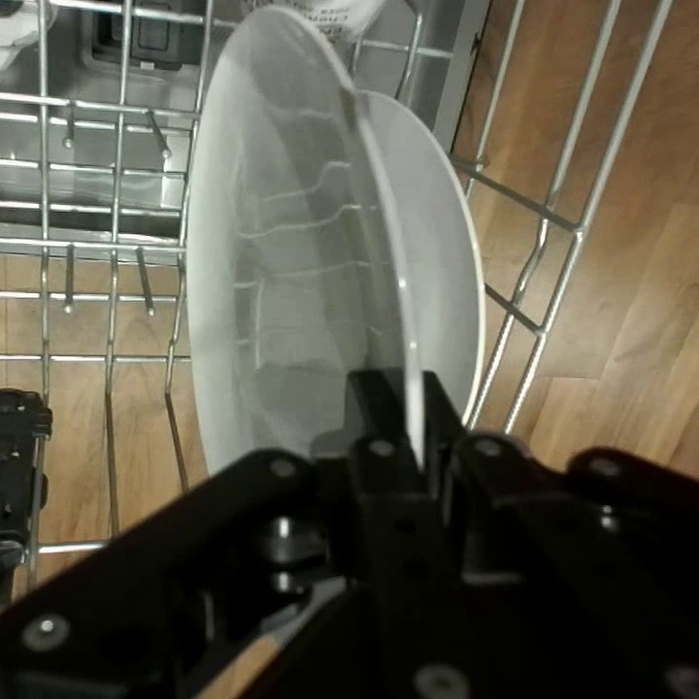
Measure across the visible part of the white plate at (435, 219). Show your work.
Actual span ~ 13.0 cm
Edges: (406, 107), (472, 406)
Apparent span = sqrt((472 - 406)**2 + (406 - 107)**2) = 306 px
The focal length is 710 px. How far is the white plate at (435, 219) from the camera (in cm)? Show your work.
Distance = focal length * actual span / apparent span = 710 * 13.0 / 306 = 30.2 cm
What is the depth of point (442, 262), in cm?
29.8
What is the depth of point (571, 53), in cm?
110.9
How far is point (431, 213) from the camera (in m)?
0.299
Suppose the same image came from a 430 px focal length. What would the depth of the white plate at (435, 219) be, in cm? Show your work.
Distance = focal length * actual span / apparent span = 430 * 13.0 / 306 = 18.3 cm
